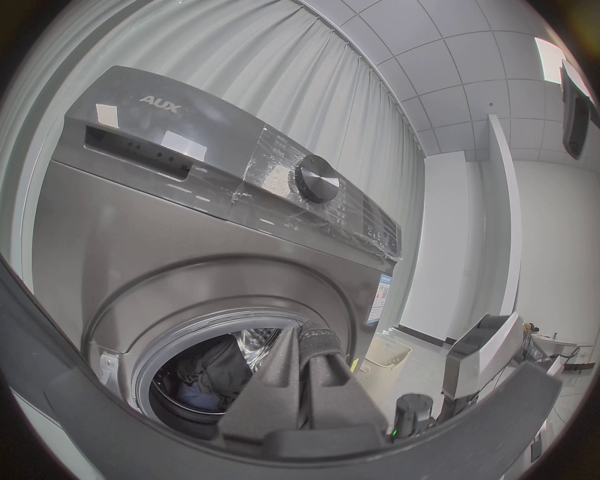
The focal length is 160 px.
- Could you estimate how far the spot at column 435, row 185 is from the camera?
A. 1.0 m
B. 2.0 m
- B
- Looking at this photo, what's the depth of the spot at column 332, row 202?
A. 0.2 m
B. 0.3 m
- A
- Figure out whether the spot at column 163, row 242 or the spot at column 422, row 250 is nearer the camera.
A. the spot at column 163, row 242
B. the spot at column 422, row 250
- A
- Which is further off, the spot at column 410, row 254 or the spot at column 231, row 247?
A. the spot at column 231, row 247
B. the spot at column 410, row 254
- B
- Checking: how far is the spot at column 431, row 222 from my camera right now?
A. 1.0 m
B. 0.5 m
C. 3.8 m
D. 2.0 m
- D
- Calculate the distance from the spot at column 435, row 185 to the spot at column 163, row 242.
A. 4.9 m
B. 3.1 m
- B
